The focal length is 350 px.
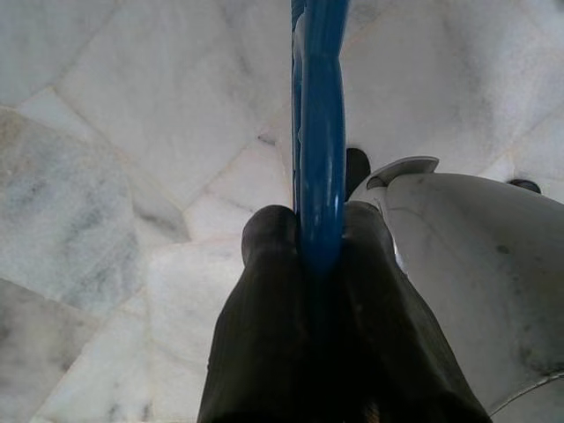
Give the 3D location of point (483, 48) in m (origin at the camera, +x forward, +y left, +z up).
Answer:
(0.550, -0.307, 0.260)

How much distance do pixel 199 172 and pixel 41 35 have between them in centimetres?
35.2

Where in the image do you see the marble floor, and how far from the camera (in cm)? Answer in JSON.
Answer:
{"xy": [132, 132], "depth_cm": 61.9}

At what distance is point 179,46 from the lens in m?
0.582

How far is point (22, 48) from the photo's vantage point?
1.975ft

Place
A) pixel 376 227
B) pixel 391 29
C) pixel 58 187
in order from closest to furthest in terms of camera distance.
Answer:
pixel 376 227 < pixel 391 29 < pixel 58 187

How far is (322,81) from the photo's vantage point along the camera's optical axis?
6.7 cm

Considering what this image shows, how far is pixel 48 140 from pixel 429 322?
0.746m

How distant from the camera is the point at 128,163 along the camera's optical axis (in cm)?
63.1

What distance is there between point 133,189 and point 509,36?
0.669m

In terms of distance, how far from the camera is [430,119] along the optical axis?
0.574 metres

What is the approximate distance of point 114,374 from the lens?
0.718 m

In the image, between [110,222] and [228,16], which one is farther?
[110,222]

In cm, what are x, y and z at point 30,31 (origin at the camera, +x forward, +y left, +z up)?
(59.5, 43.6, 31.2)

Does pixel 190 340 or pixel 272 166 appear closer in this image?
pixel 272 166

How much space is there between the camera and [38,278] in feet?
2.249

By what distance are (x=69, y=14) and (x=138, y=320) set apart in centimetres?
55.7

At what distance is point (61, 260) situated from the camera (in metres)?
0.675
